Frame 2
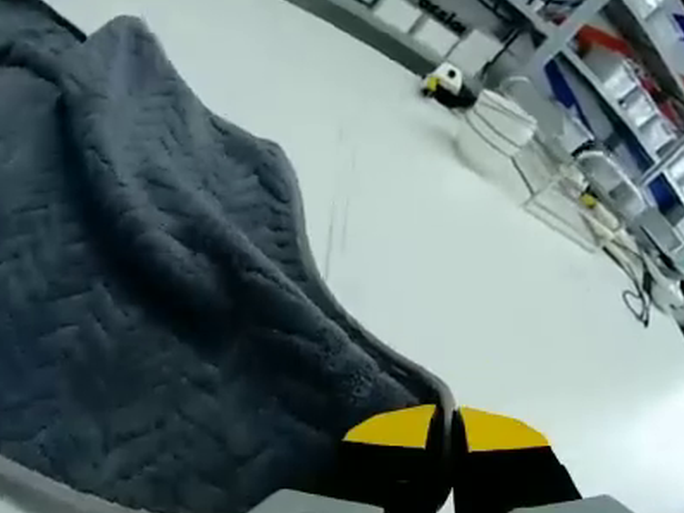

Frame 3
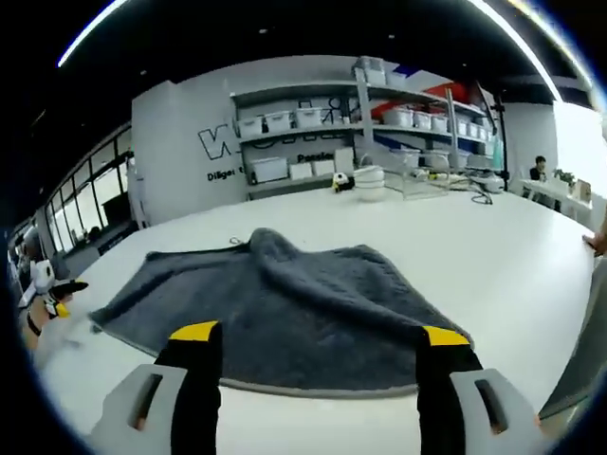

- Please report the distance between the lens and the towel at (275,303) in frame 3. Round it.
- 11 in
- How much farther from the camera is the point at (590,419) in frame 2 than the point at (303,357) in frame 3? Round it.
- 4 in
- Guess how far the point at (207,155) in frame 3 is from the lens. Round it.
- 90 in
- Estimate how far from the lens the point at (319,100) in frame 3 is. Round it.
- 92 in
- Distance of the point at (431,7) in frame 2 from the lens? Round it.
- 80 in
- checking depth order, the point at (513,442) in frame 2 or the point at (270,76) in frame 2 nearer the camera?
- the point at (513,442) in frame 2
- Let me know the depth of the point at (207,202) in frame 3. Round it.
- 98 in
